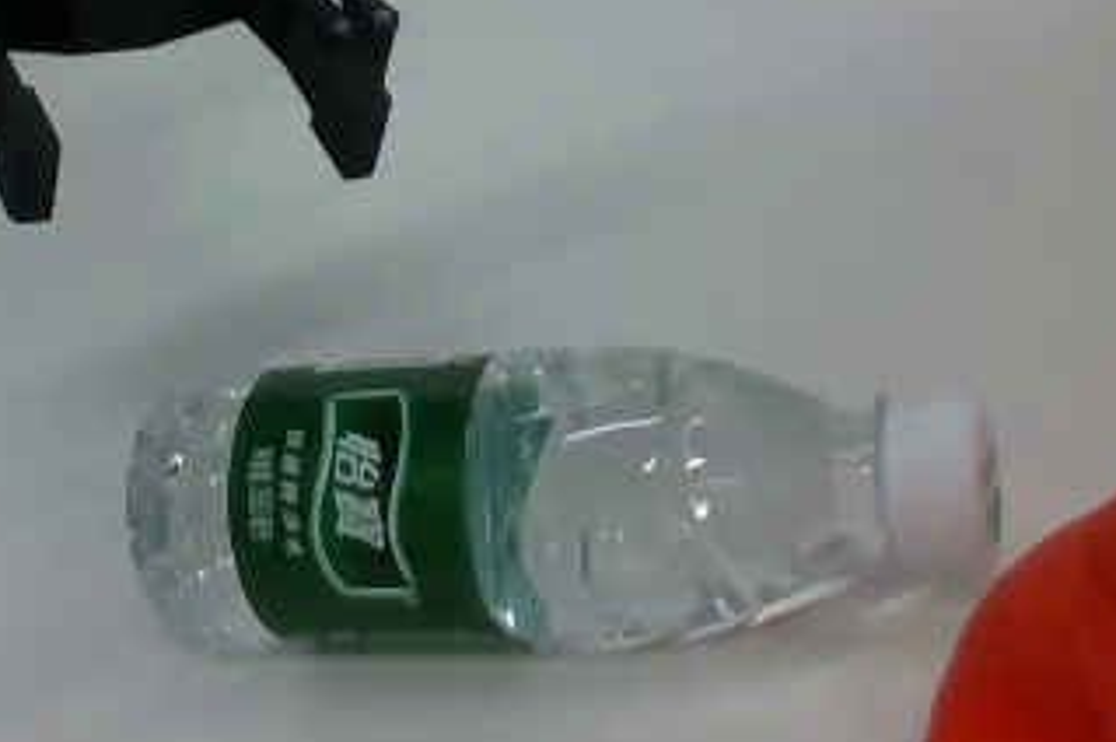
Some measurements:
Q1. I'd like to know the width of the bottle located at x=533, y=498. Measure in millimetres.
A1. ~61 mm

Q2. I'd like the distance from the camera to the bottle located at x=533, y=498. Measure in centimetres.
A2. ~41.6 cm

